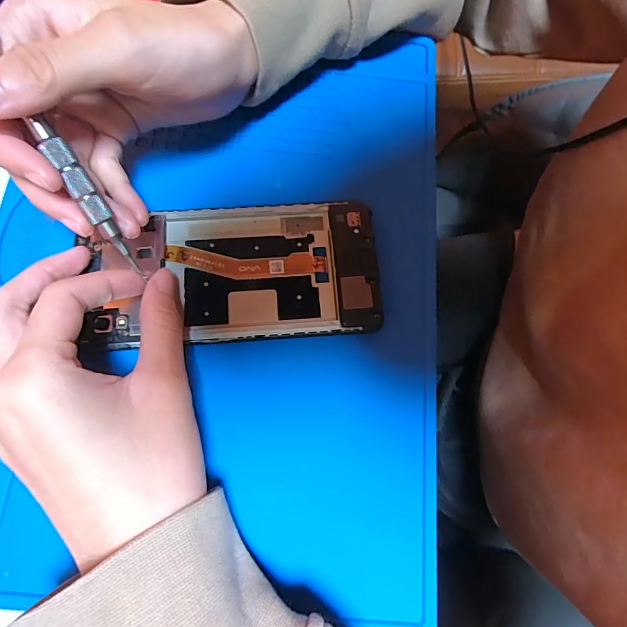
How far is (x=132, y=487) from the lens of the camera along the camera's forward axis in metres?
0.132

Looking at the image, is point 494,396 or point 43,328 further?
point 494,396

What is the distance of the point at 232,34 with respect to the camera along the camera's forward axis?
0.555 ft

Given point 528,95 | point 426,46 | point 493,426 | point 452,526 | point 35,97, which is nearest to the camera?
point 35,97

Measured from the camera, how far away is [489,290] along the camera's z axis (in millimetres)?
405

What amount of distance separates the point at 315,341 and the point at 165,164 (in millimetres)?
128

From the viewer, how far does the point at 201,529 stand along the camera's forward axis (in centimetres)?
13.6

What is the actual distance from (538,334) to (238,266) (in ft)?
0.863

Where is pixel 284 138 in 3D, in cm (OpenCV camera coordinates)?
(-1.6, -10.0, 22.7)

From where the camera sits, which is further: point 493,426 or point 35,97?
point 493,426

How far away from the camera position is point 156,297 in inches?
6.80

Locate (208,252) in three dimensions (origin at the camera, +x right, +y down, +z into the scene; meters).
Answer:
(-0.054, -0.032, 0.203)

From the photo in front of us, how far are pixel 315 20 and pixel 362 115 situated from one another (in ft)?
0.174

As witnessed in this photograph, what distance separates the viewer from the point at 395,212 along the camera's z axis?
212mm

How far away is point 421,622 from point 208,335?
154 mm

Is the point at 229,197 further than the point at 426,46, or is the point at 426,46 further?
the point at 426,46

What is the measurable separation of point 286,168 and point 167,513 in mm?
174

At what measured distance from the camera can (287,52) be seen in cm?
19.9

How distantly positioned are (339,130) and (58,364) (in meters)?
0.186

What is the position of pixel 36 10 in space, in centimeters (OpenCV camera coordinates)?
(-9.8, -10.8, 14.1)

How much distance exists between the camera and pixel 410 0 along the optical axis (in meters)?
0.218

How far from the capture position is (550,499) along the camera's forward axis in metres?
0.247

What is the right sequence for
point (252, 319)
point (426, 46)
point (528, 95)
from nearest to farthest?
point (252, 319), point (426, 46), point (528, 95)
